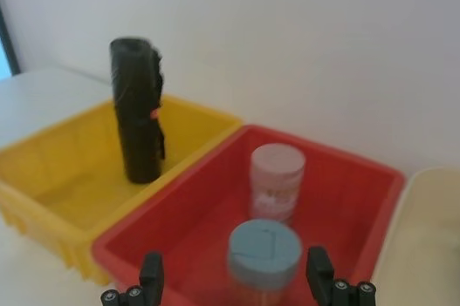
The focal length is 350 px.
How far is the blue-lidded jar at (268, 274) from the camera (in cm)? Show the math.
Real span ≈ 4.3 cm
Endpoints: (230, 274), (295, 274)
Span in the image = 295 - 230 = 65 px
Depth = focal length × real span / span in the image = 350 × 4.3 / 65 = 23.2 cm
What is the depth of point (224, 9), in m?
0.445
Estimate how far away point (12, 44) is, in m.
0.823
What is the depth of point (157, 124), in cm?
39.0
